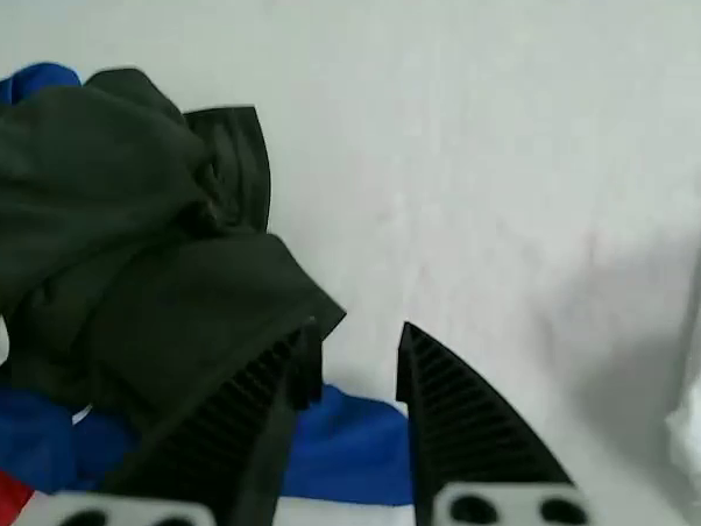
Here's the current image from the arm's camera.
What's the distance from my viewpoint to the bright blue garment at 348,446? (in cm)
20.1
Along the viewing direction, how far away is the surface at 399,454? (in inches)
7.9
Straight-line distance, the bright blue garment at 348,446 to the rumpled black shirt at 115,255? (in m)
0.119
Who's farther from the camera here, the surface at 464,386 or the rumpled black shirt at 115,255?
rumpled black shirt at 115,255
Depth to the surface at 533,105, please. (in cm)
25.2
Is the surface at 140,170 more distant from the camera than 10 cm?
yes
